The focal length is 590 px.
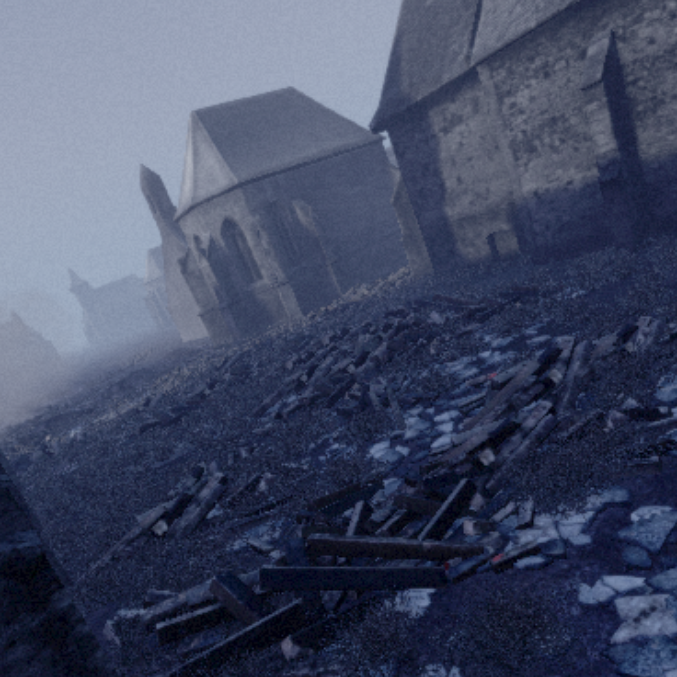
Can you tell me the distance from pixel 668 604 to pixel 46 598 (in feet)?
16.9

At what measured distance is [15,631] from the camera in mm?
4773

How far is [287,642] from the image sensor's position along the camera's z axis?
5244 mm

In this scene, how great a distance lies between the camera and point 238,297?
33.2 metres

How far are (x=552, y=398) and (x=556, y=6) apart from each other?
13591mm

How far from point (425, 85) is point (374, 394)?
15.5 meters

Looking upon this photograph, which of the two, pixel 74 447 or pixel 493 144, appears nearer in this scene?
pixel 74 447

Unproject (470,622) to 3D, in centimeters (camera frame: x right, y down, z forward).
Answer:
(114, 246, 474)

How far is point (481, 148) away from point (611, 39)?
20.7 feet

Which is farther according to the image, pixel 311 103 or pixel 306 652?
pixel 311 103

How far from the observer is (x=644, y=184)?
690 inches

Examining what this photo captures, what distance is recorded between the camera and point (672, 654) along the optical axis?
3.84 m

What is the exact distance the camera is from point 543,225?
20838 millimetres

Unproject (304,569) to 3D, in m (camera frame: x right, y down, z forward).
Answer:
(-0.36, 2.46, 5.98)

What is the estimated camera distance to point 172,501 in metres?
10.4

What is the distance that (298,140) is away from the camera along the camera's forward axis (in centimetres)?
3516

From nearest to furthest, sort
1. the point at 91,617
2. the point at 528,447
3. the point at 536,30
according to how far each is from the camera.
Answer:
the point at 528,447, the point at 91,617, the point at 536,30

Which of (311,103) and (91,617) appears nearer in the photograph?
(91,617)

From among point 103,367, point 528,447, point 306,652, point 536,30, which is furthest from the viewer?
point 103,367

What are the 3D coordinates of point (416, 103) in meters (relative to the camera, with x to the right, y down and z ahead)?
(3.14, -8.95, 24.37)

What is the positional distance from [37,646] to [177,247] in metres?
43.1

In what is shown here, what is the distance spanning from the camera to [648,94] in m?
16.6

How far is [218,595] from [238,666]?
799mm
